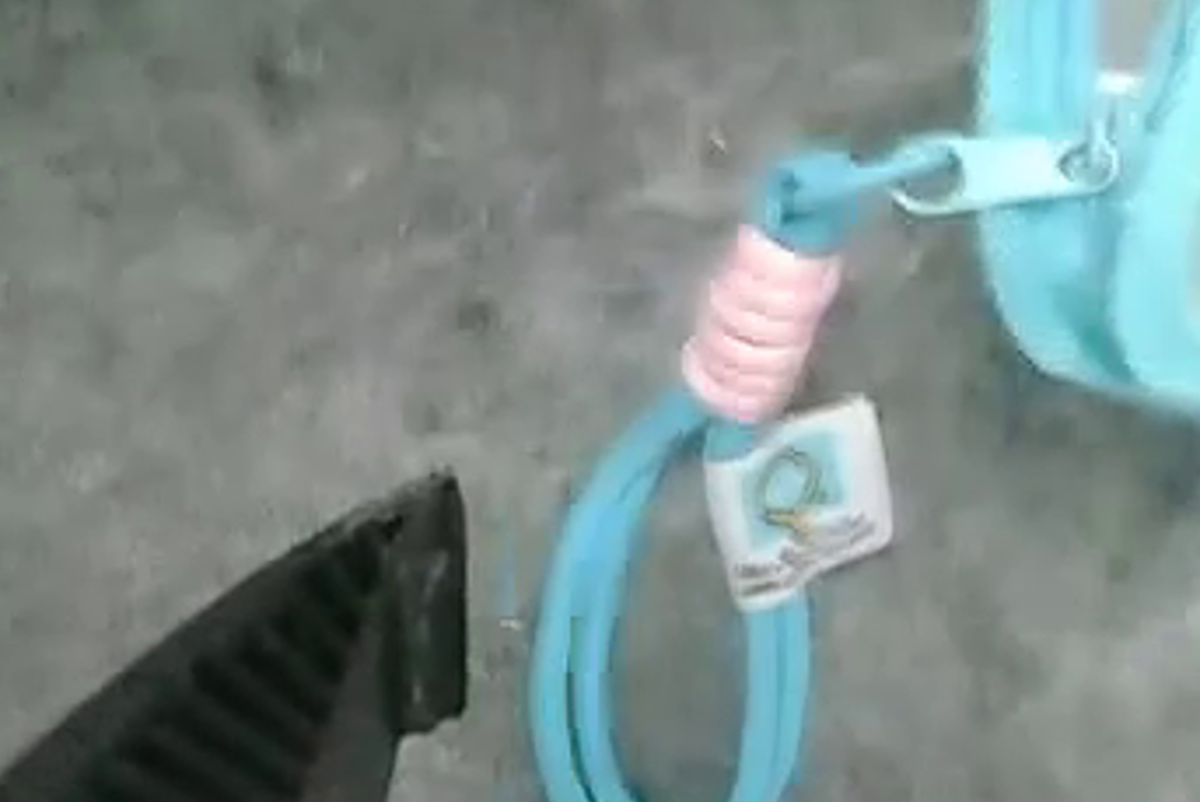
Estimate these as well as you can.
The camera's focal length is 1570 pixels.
Prompt: I need the actual distance from the small tag located at x=802, y=492 to the pink bead located at x=753, y=316, not the on-screen one.
Response: 1.5 inches.

Prompt: The small tag located at x=802, y=492: how wide?
Response: 1.2 inches.

Prompt: Depth check: which is nearer the camera, the slider located at x=1009, y=169 or the small tag located at x=802, y=492?
Response: The slider.

Prompt: What distance is the pink bead located at x=753, y=316 from the camera at?
Response: 9.2 inches.

